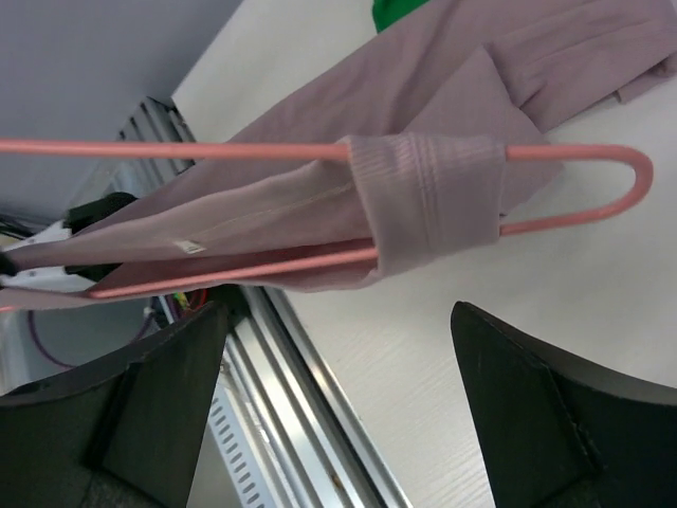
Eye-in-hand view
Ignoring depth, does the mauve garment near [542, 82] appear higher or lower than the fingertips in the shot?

Higher.

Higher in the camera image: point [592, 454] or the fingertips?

The fingertips.

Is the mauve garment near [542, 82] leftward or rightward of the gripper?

Right.

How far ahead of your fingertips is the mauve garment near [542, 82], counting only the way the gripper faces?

235 mm.

